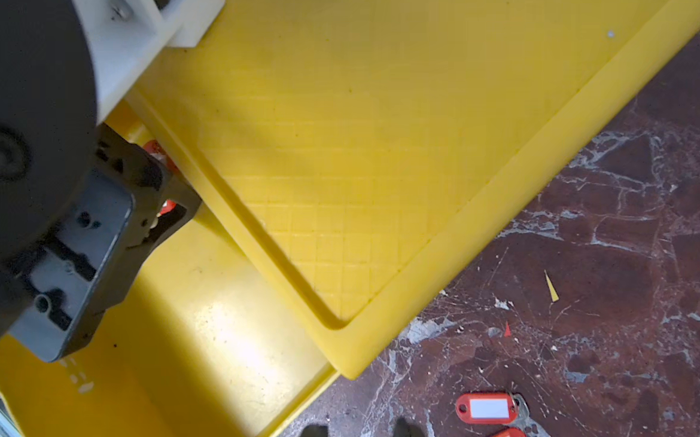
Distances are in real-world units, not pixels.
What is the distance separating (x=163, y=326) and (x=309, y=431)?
171 millimetres

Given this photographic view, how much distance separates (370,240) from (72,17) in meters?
0.102

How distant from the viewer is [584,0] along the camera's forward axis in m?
0.140

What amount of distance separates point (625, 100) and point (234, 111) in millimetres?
141

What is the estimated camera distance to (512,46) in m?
0.143

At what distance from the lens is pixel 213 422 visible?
0.224m

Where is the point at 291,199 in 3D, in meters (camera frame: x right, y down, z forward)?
(-0.022, -0.007, 0.152)

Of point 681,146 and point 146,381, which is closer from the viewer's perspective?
point 146,381

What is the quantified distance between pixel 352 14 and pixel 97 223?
115mm

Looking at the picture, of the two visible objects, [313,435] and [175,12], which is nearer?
[313,435]

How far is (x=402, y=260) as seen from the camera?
0.142m

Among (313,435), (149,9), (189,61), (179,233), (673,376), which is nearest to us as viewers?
(313,435)

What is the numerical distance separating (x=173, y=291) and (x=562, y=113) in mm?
210

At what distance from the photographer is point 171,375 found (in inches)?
9.06

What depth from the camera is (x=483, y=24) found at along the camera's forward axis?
0.478 ft

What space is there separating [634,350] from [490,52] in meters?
0.297

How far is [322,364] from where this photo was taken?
0.210 metres

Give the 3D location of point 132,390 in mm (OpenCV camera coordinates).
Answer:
(-124, 91, 234)

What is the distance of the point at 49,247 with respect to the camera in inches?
5.33

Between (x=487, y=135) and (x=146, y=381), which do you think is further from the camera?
(x=146, y=381)

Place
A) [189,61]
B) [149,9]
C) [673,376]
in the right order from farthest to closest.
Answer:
[673,376], [189,61], [149,9]

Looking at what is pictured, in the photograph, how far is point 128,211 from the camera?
13.2cm

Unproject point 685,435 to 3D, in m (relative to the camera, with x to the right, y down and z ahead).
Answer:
(0.261, 0.157, 0.311)
